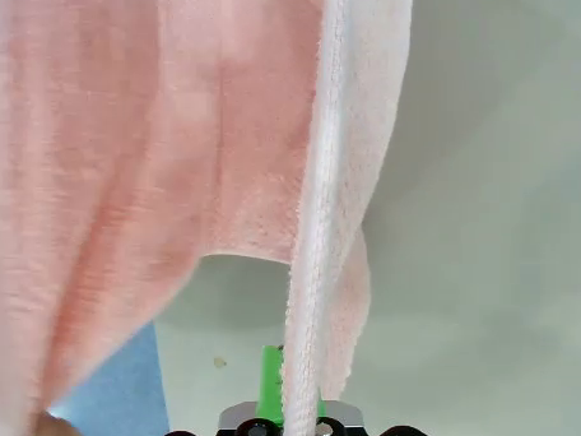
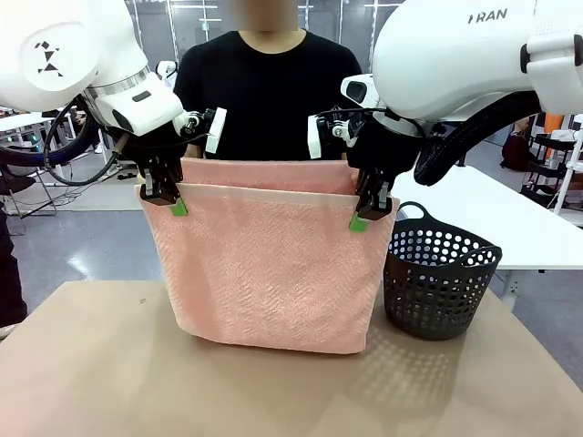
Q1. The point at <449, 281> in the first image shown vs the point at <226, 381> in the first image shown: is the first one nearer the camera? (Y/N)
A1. Y.

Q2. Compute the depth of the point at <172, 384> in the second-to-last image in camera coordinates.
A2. Around 62.8 cm.

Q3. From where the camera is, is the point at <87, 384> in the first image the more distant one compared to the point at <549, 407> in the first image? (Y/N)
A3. Y.

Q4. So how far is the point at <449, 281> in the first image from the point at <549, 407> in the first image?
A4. Around 20.1 cm.

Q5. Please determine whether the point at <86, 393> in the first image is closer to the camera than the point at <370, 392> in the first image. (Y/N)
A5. N.

